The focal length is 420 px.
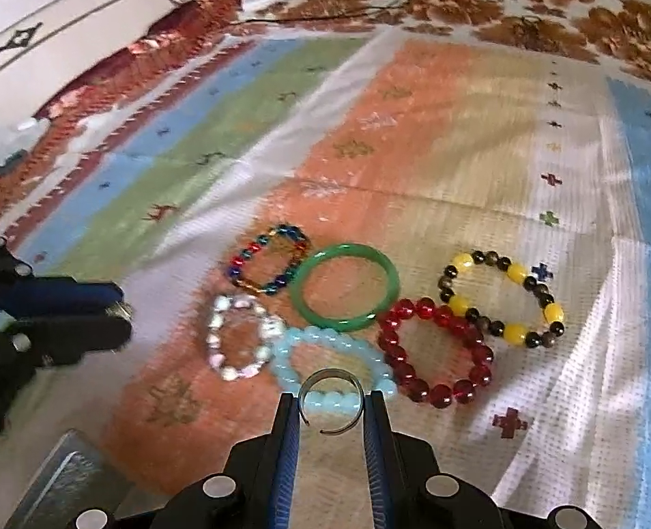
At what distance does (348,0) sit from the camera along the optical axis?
2.611ft

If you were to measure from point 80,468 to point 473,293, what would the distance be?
0.25 m

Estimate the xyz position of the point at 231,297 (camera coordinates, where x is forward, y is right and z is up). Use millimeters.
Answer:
(291, -66, -23)

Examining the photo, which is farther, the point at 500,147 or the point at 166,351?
the point at 500,147

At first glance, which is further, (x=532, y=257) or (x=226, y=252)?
(x=226, y=252)

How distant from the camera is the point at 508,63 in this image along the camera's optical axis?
0.51 meters

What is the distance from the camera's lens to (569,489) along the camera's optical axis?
16.3cm

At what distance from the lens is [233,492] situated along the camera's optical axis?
71 millimetres

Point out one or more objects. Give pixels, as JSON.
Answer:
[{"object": "thin silver ring", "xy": [333, 403]}]

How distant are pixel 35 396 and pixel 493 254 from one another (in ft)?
1.14

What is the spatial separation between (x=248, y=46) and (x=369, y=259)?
2.016 ft

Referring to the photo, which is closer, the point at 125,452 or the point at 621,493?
the point at 621,493

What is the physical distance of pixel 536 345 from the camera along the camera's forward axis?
0.723 ft

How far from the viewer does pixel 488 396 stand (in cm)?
21.1

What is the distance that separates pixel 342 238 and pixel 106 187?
30.4 centimetres

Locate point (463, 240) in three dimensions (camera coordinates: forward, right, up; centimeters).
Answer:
(29.2, 9.9, 1.9)

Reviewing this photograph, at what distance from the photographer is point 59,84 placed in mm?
802

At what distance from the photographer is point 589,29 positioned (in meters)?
0.58
